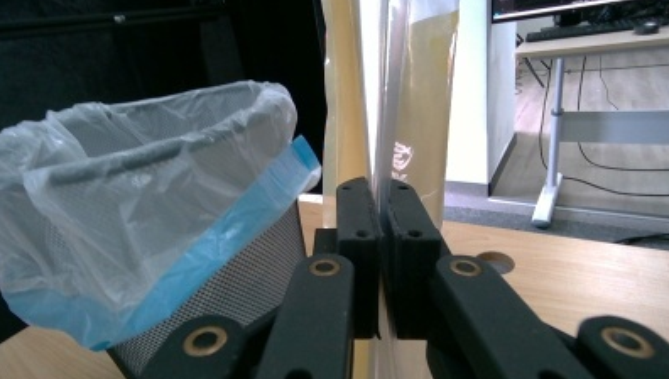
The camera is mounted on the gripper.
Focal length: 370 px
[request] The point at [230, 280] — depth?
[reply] 273 mm
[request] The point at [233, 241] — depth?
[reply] 216 mm
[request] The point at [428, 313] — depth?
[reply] 80 mm
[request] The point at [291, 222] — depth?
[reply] 319 mm
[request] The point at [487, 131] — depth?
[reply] 1721 mm
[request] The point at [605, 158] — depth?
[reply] 1952 mm
